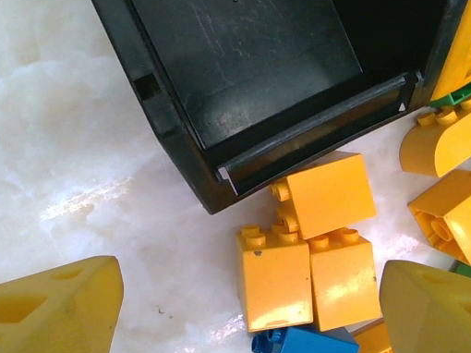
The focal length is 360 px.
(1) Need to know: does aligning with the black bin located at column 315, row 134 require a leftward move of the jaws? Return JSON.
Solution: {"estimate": false}
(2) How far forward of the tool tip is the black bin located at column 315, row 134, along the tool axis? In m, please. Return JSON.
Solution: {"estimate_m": 0.079}
